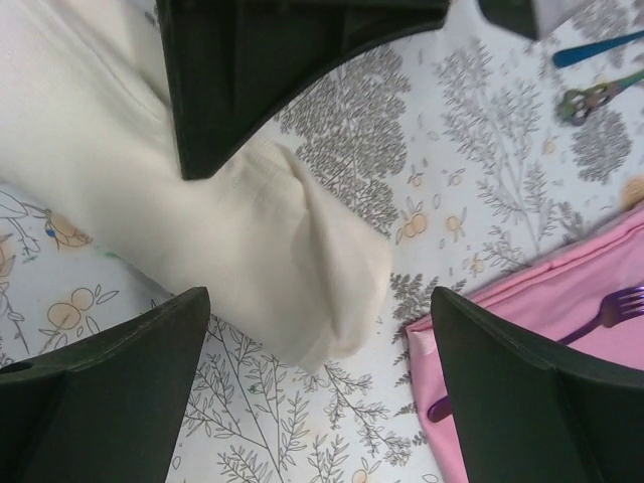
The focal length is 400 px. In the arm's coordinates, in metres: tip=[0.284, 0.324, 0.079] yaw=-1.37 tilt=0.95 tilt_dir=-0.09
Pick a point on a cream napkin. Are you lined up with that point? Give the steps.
Cream napkin: at (292, 267)
Going straight down, the gripper lands at: (288, 288)
Error right in the picture ~ 0.001 m
Error up in the picture ~ 0.010 m
Picture right, in the arm's axes = (cos(yaw), sin(yaw)) = (cos(-1.37), sin(-1.37)) = (0.199, -0.980)
Picture up, in the arm's axes = (-sin(yaw), cos(yaw)) = (0.980, 0.199)
Move = error right * picture right + error up * picture up = 0.001 * (0.199, -0.980) + 0.010 * (0.980, 0.199) = (0.010, 0.001) m
New position = tip + move = (0.284, 0.324) + (0.010, 0.001) = (0.294, 0.325) m
Distance to move = sqrt(0.010**2 + 0.001**2) = 0.010 m
Lined up (within 0.02 m)? 0.010 < 0.02, so yes
